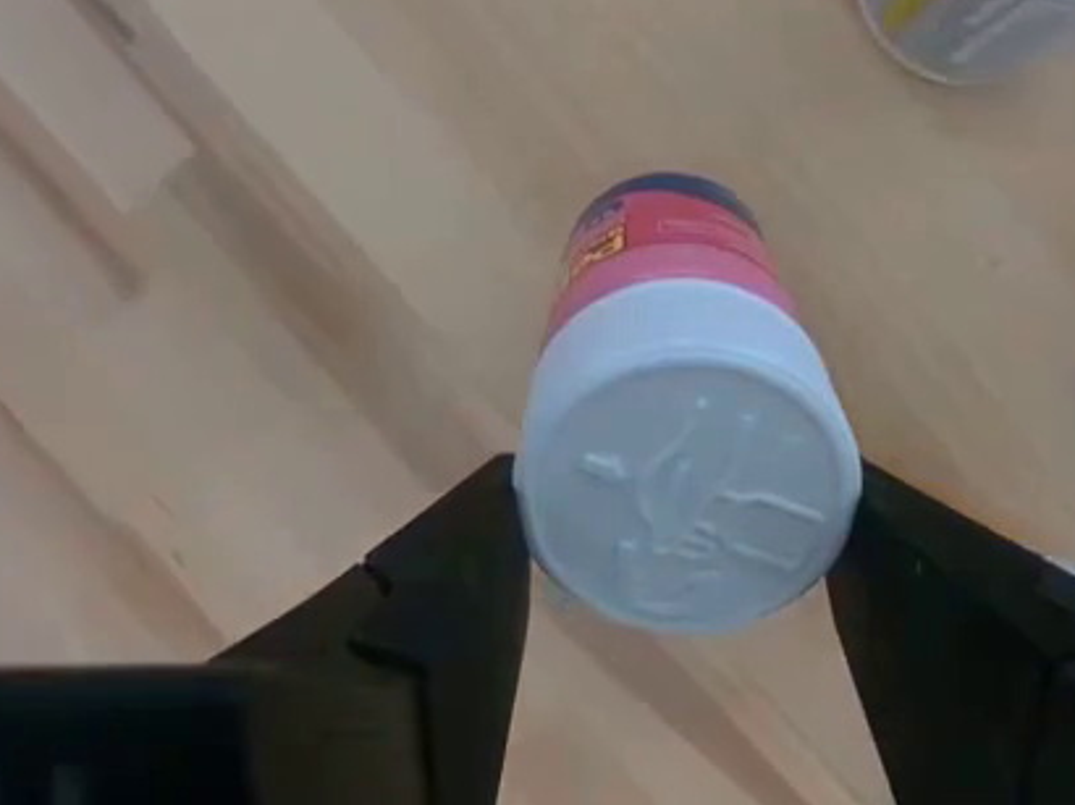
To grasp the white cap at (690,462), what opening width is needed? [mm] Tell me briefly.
Width-wise, the white cap at (690,462) comes in at 36mm.
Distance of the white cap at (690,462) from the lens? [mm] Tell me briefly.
The white cap at (690,462) lies at roughly 88mm from the camera.
